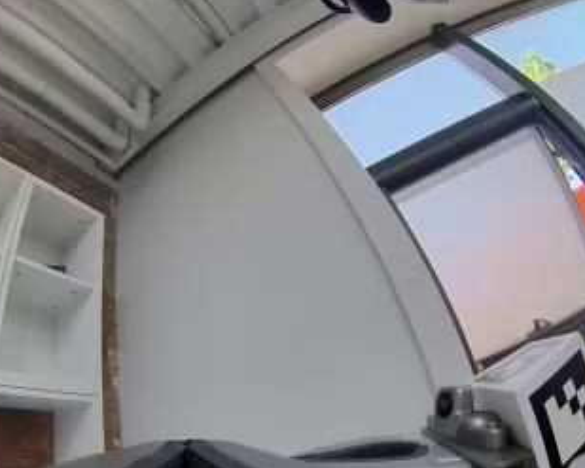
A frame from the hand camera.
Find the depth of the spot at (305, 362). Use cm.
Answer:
~76.6 cm.
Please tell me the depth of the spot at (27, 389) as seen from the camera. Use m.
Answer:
~0.367 m.
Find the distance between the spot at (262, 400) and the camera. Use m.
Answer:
~0.743 m.
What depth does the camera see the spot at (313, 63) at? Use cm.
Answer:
~153.2 cm.
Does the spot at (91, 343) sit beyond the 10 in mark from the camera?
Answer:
Yep.
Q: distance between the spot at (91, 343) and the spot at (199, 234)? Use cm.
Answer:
~63.4 cm.
